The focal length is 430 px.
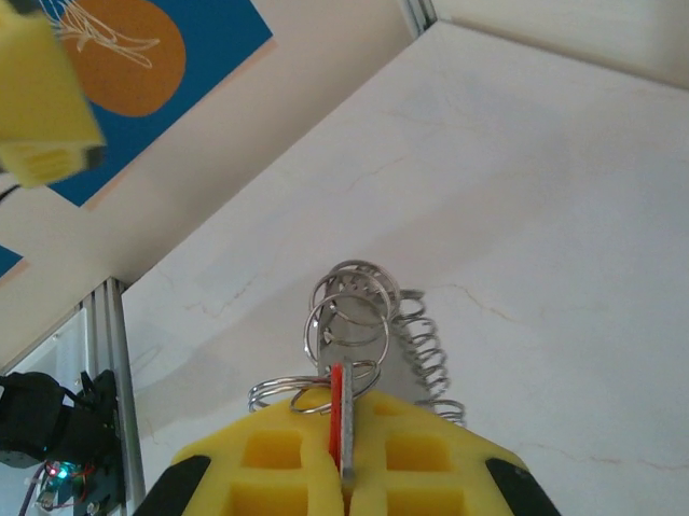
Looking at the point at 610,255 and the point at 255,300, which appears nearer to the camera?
the point at 610,255

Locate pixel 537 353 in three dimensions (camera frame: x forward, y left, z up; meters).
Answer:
(0.352, -0.161, -0.080)

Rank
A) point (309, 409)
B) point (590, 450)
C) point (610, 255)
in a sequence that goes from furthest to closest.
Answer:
1. point (610, 255)
2. point (590, 450)
3. point (309, 409)

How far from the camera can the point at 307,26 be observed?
670 mm

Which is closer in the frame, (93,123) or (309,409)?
(309,409)

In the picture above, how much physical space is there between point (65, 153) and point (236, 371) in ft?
1.402

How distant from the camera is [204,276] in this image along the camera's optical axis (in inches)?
24.80

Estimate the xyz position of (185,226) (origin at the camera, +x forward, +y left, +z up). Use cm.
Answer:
(77.0, 28.9, 5.7)

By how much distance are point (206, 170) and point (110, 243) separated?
209 mm

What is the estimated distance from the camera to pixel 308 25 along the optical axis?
67.0cm

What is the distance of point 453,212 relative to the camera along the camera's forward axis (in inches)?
18.55

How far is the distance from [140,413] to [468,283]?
44.1cm

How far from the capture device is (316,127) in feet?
2.286

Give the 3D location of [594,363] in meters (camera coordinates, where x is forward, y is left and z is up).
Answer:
(0.329, -0.195, -0.082)

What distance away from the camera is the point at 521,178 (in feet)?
1.481

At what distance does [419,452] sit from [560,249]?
371mm

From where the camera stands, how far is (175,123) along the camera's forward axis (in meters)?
0.661

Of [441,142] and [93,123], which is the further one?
[441,142]

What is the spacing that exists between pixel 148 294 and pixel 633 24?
724mm

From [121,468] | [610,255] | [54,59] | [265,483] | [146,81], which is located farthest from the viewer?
[146,81]

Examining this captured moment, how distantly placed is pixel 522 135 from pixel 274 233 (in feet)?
1.125

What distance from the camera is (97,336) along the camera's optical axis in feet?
2.232

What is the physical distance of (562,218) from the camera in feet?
1.329
